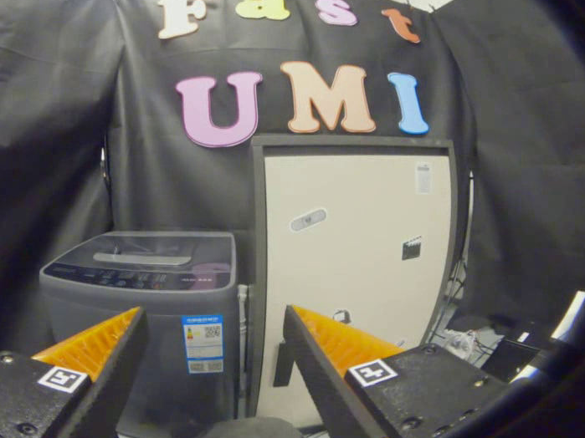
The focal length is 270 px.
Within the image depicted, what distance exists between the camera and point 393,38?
2.861 feet

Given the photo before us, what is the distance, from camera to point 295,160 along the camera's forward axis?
34.7 cm

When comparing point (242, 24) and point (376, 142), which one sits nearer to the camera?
point (376, 142)

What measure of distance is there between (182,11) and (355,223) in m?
1.010

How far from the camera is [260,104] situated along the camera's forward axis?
78.8 cm

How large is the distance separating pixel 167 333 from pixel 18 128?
0.542 m

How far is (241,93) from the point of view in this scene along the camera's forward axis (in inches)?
30.34

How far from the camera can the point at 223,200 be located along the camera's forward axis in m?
0.821

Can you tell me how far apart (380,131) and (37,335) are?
4.051ft

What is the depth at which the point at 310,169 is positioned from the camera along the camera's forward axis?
35.3 cm

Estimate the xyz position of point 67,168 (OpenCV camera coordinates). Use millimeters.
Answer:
(-563, -143, 513)

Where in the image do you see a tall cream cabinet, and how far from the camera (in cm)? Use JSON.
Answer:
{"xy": [356, 263], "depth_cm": 38.9}

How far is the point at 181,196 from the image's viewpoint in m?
0.791

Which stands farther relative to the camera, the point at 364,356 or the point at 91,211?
the point at 91,211

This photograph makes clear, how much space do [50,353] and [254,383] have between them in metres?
0.404

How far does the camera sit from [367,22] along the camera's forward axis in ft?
2.749

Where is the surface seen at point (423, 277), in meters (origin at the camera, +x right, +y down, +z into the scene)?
(0.230, 0.116, 0.425)

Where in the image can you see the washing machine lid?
[167, 248]
